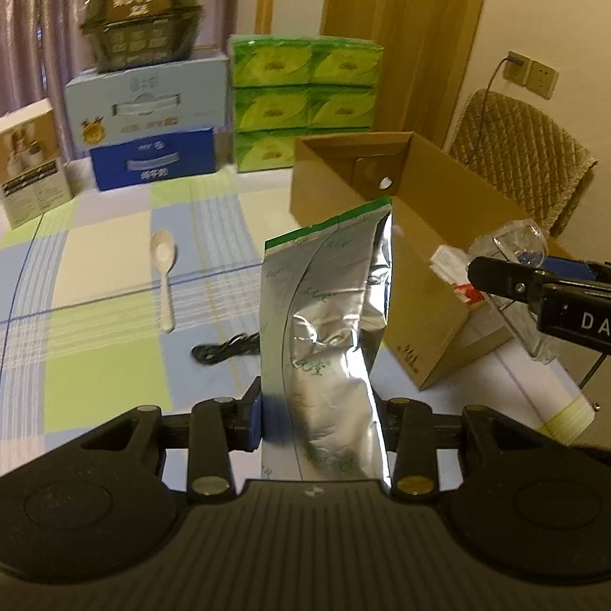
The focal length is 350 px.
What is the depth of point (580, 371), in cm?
75.6
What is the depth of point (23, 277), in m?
0.383
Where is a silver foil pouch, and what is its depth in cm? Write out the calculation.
Location: (328, 274)
Edge pixels: (260, 338), (381, 339)
Apparent size = sqrt((381 - 260)**2 + (339 - 338)**2) = 121 px
True size ~ 4.1 cm
Distance = focal length * true size / apparent size = 350 * 4.1 / 121 = 11.9 cm
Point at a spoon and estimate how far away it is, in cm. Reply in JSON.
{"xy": [160, 245], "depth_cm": 43.8}
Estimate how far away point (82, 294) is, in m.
0.381
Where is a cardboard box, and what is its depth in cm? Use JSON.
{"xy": [179, 96], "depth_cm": 47.0}
